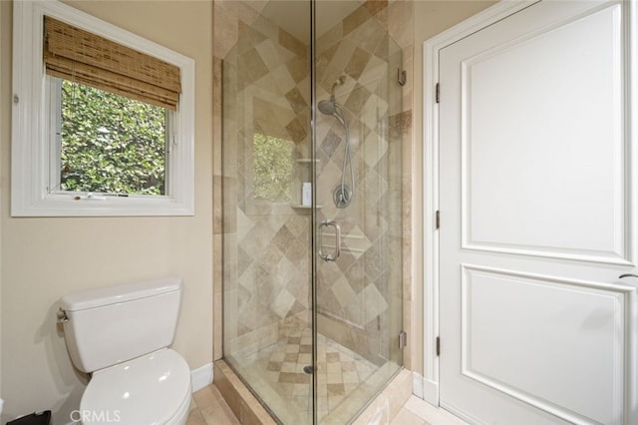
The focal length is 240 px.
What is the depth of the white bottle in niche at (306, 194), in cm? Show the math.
Edge pixels: (306, 182), (306, 207)
Physical size ≈ 15.3 cm
Size in pixels = 207 − 182 = 25 px
Distance from the camera = focal length × physical size / size in pixels = 240 × 15.3 / 25 = 146.9 cm
